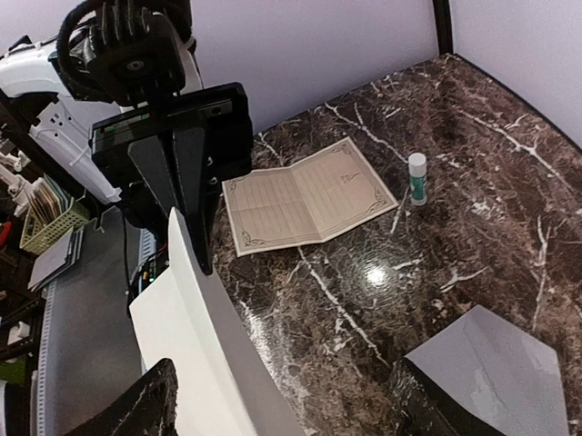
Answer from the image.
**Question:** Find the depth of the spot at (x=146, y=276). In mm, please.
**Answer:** 551 millimetres.

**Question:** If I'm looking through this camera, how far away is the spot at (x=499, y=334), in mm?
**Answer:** 283 millimetres.

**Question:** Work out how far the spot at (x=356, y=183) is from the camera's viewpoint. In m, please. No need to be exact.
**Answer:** 0.50 metres.

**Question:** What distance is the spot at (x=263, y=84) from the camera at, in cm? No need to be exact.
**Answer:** 63 centimetres.

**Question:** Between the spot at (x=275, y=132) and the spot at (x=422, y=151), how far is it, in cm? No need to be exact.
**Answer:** 31 centimetres.

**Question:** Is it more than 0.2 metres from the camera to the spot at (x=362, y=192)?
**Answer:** Yes.

